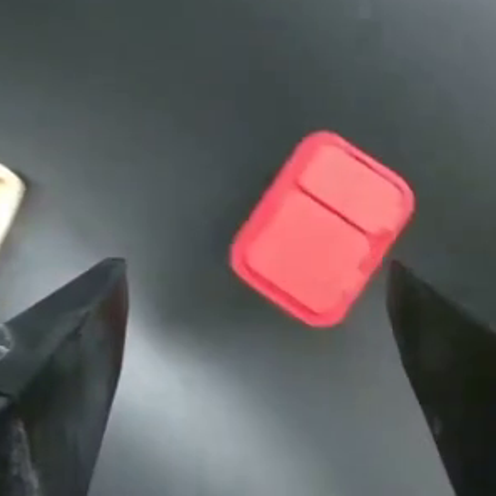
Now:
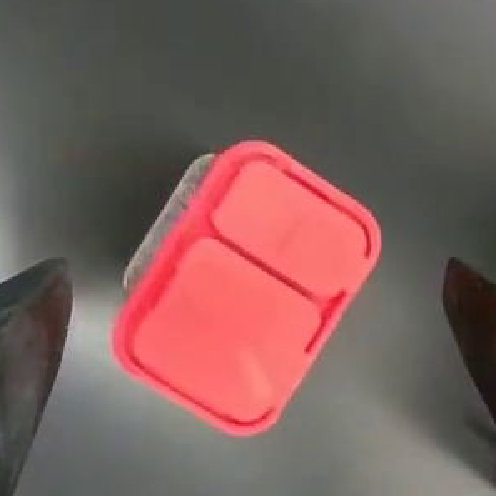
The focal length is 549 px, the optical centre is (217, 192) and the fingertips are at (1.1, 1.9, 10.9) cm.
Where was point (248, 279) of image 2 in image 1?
[322, 218]
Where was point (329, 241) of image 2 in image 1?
[377, 197]
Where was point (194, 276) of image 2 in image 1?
[288, 214]
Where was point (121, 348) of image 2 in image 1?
[239, 259]
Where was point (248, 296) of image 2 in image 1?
[322, 229]
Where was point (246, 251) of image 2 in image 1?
[321, 200]
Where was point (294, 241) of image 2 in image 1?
[353, 196]
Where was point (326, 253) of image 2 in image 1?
[375, 205]
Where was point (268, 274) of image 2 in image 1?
[336, 216]
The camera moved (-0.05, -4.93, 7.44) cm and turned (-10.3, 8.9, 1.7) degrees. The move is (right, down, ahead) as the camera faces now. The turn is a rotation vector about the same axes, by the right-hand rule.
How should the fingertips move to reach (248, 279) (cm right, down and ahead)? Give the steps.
In image 1: (322, 218)
Lens distortion: small
Corrected for the turn = (322, 218) rotated by (10.3, -8.9, -1.7) degrees = (235, 117)
Shift in y = 117 - 279 = -162 px
Pixels from centre = 117 - 192 = -75 px
Depth = (focal length * move down - pixels from centre * move ahead) / shift = (549 * (-4.93) - (-75) * 7.44) / (-162) = (-2706.57 - (-558)) / (-162) = -2148.57 / (-162) = 13.3 cm
Right of the camera = (x - centre x) * depth / focal length = (248 - 217) * 13.3 / 549 = 0.8 cm
Down from the camera = (y - centre y) * depth / focal length = (279 - 192) * 13.3 / 549 = 2.1 cm
From the fingertips = (right, down, depth) - fingertips = (0.8, 2.1, 13.3) - (1.1, 1.9, 10.9) = (-0.3, 0.2, 2.4) cm
Is that point where the fingertips would close? no
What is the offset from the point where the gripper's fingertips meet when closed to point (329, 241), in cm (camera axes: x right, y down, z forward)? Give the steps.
In image 1: (377, 197)
Lens distortion: small
Corrected for the turn = (377, 197) rotated by (10.3, -8.9, -1.7) degrees = (288, 95)
Shift in y = 95 - 241 = -146 px
Pixels from centre = 95 - 192 = -97 px
Depth = (focal length * move down - pixels from centre * move ahead) / shift = (549 * (-4.93) - (-97) * 7.44) / (-146) = (-2706.57 - (-721.68)) / (-146) = -1984.89 / (-146) = 13.6 cm
Right of the camera = (x - centre x) * depth / focal length = (329 - 217) * 13.6 / 549 = 2.8 cm
Down from the camera = (y - centre y) * depth / focal length = (241 - 192) * 13.6 / 549 = 1.2 cm
From the fingertips = (right, down, depth) - fingertips = (2.8, 1.2, 13.6) - (1.1, 1.9, 10.9) = (1.7, -0.7, 2.7) cm
Is that point where the fingertips would close? no
